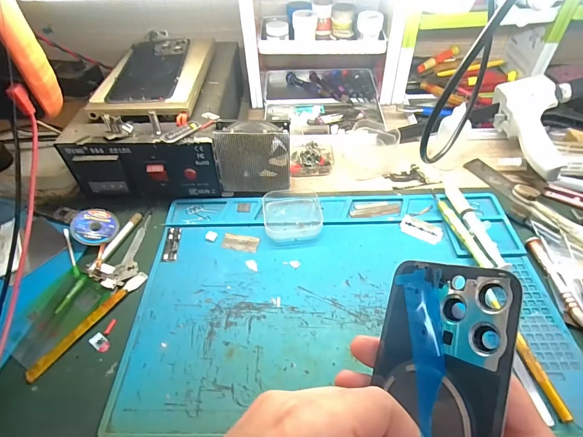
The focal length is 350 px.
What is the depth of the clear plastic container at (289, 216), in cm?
39.4
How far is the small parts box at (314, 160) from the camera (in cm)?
46.5
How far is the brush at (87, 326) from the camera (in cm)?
32.1
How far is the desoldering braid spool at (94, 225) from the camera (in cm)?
38.7
